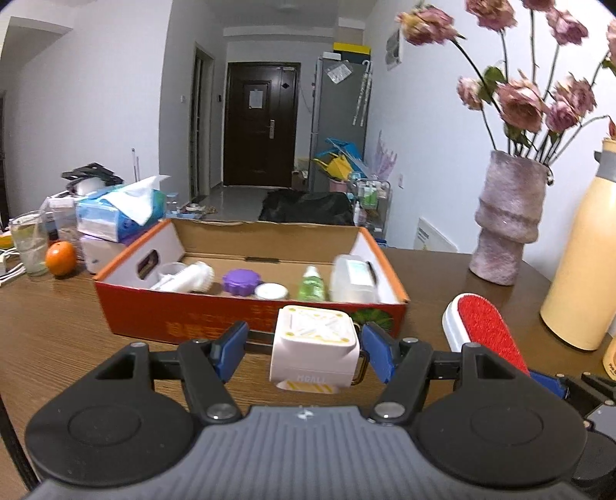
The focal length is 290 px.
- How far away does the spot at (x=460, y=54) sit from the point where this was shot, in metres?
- The depth is 0.914 m.
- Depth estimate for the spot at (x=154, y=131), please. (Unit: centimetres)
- Estimated at 222.9 cm.
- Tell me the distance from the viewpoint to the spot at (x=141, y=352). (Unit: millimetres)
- Close to 83 mm.
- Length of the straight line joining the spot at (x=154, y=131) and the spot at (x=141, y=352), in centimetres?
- About 280.9 cm.
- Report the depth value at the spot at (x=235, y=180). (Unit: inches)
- Looks like 181.7 in.
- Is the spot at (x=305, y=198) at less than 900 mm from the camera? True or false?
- False
